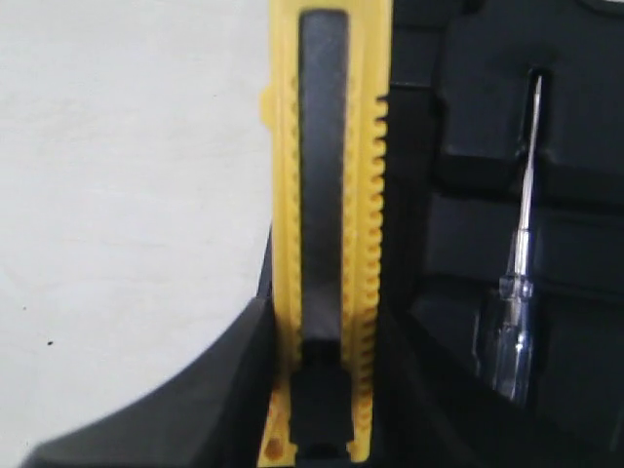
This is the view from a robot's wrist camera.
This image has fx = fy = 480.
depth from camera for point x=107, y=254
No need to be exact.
Roughly 208 millimetres from the viewpoint.

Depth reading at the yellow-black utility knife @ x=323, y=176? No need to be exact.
Estimated at 98 millimetres.

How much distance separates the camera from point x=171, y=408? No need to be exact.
68 millimetres, roughly.

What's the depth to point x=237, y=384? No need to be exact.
77 millimetres, roughly.

